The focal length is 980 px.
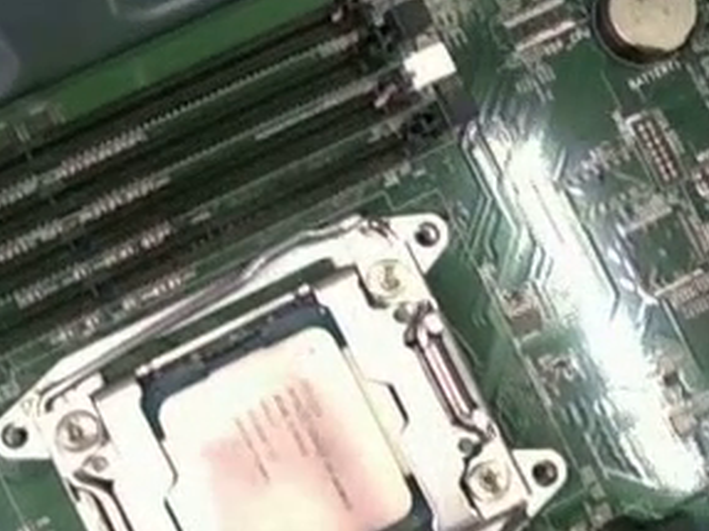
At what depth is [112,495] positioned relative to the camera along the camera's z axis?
7.56 inches

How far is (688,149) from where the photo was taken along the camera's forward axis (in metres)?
0.218

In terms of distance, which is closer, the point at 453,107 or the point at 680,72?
the point at 453,107

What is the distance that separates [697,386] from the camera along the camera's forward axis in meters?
0.212

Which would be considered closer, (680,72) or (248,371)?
(248,371)

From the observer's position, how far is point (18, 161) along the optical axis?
19.8 centimetres

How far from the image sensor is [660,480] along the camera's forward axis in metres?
0.209

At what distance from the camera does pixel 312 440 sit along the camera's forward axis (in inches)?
7.64

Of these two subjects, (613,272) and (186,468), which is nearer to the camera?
(186,468)

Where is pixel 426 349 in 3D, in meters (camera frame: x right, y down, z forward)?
(0.015, 0.017, 0.202)

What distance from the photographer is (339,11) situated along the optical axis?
0.676 feet

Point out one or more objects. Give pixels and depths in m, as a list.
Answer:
- metal-framed socket [82, 438]: 0.192 m
- cpu [290, 458]: 0.193 m

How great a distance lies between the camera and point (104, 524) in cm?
19.3

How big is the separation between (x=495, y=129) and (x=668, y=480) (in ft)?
0.275

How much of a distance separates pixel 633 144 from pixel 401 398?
7.7 cm

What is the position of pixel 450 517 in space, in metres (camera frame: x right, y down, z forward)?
(0.019, 0.051, 0.197)

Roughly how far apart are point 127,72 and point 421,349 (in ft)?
0.276
